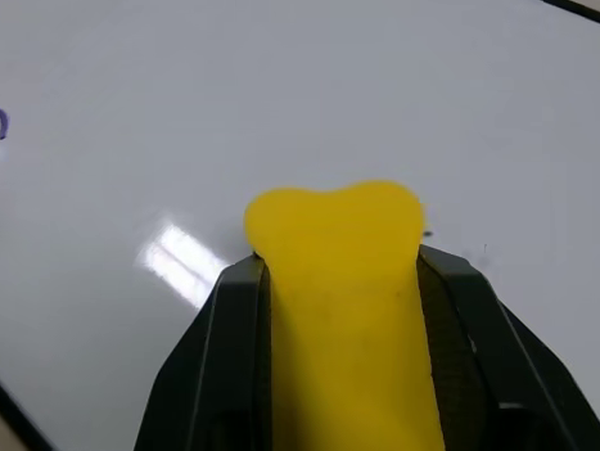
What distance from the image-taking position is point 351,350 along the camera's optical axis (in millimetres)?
90

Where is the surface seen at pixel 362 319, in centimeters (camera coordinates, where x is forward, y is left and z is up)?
(9.1, -1.1, -1.7)

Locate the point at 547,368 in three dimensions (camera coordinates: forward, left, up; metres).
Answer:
(0.067, -0.033, -0.019)

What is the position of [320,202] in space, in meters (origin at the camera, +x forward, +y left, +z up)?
(0.107, -0.004, 0.005)

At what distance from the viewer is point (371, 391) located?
3.41 inches

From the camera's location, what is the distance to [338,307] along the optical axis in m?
0.092

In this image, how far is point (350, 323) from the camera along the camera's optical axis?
9.1 centimetres

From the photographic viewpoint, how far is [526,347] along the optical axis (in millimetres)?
69

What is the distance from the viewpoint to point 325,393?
0.088 meters

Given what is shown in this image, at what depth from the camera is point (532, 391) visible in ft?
0.209

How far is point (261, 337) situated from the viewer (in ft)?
0.244

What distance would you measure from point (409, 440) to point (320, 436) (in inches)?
0.58

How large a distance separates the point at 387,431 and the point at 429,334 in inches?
0.70

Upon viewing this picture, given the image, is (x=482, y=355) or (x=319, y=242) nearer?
(x=482, y=355)

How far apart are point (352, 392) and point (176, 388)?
3.4 cm

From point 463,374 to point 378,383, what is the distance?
0.021 meters

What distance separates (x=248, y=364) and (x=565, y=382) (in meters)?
0.041

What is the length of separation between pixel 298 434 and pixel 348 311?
23 mm

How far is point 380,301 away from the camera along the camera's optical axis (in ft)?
0.303
